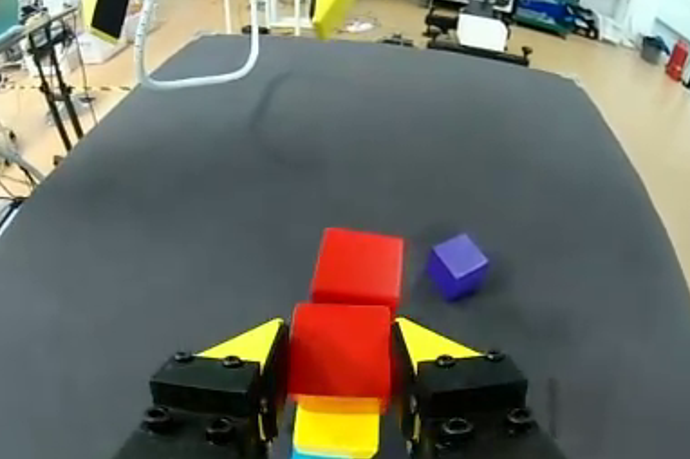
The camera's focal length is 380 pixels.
Q: Is the purple cube @ [456, 266] positioned nearer to the camera than the red cube @ [360, 262], or farther away from it? Pick closer or farther.
a. farther b. closer
A: a. farther
Q: Is the purple cube @ [456, 266] narrow enough to go between the gripper's fingers at their full opening of 2 centimeters?
a. Yes b. No
A: b. No
